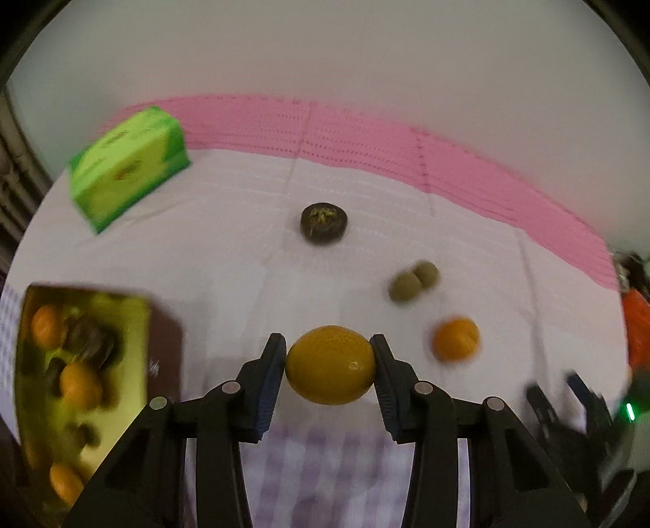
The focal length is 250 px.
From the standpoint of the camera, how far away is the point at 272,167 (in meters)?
0.24

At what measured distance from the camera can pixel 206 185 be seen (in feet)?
0.73

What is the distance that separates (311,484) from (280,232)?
203 millimetres

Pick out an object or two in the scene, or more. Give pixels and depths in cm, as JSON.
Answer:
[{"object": "yellow-green box", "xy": [134, 366], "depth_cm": 10.2}, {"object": "dark fruit", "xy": [324, 224], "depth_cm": 19.9}, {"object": "green tissue pack", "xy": [128, 167], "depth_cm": 16.7}]

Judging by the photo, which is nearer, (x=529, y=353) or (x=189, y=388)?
(x=189, y=388)

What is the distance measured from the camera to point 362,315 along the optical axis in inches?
7.53

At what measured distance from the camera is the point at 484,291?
8.65 inches

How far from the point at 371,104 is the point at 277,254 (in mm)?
284

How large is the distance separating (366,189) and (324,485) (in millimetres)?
269

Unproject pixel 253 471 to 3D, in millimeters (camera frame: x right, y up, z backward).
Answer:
(-51, -137, -128)

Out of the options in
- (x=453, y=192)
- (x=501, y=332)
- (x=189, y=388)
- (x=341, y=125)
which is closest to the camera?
(x=189, y=388)

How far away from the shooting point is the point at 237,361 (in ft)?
0.53

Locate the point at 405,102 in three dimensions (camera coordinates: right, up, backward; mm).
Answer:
(117, 256, -294)

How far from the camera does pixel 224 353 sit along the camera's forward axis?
16.3cm

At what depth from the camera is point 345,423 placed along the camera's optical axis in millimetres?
154

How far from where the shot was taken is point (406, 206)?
248mm

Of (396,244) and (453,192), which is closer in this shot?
(396,244)

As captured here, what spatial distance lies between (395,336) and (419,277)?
5.2 cm
